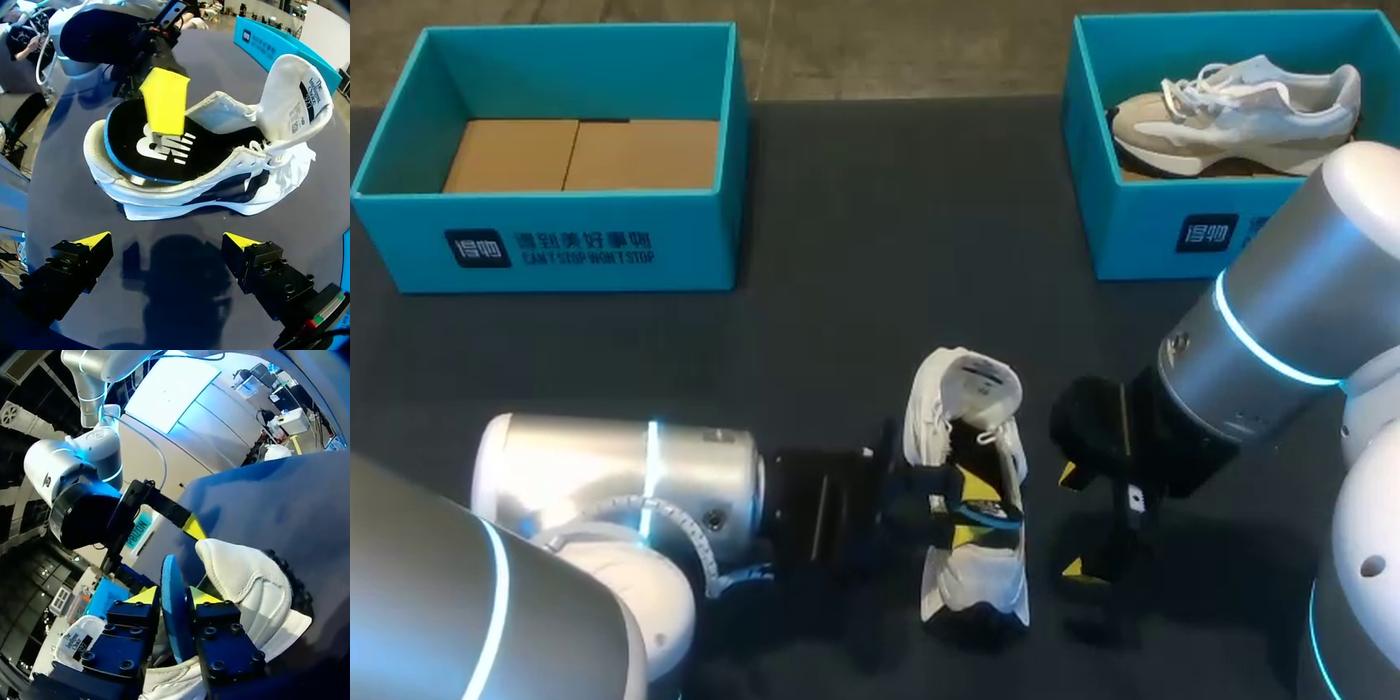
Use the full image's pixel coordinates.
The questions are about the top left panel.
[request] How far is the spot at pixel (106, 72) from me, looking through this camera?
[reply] 345mm
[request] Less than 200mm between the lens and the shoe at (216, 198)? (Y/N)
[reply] Y
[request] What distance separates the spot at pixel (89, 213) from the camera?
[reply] 193mm
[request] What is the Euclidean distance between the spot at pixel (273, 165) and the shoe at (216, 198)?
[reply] 63mm
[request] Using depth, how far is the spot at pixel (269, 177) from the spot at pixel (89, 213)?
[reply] 239mm
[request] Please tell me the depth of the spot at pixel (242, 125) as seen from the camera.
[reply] 133mm
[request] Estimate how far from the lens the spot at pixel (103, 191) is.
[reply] 206mm
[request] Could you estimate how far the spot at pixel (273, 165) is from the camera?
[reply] 118mm
